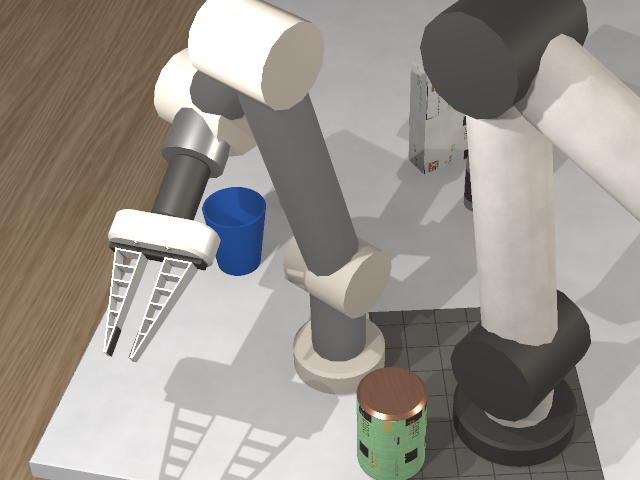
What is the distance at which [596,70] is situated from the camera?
1080mm

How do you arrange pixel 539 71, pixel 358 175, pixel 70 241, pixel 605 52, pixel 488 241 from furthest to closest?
1. pixel 70 241
2. pixel 605 52
3. pixel 358 175
4. pixel 488 241
5. pixel 539 71

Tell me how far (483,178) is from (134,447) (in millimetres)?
513

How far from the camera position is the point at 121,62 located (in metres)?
3.50

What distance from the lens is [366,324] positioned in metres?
1.48

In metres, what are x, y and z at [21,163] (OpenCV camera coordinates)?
(-0.757, -0.194, 3.169)

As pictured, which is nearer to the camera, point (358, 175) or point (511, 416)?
point (511, 416)

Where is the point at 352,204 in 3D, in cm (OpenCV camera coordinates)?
(4.4, -4.8, 170.0)

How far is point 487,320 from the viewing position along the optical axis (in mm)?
1281

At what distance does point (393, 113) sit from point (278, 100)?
786mm

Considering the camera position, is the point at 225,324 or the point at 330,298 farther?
the point at 225,324

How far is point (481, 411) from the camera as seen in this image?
137.4 centimetres

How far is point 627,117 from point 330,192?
1.023ft

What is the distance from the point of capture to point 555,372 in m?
1.29

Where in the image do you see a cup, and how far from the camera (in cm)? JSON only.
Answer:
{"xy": [237, 240], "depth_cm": 154.8}

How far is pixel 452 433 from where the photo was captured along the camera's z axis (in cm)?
139.6

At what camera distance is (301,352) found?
1.45 metres

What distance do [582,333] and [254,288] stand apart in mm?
448
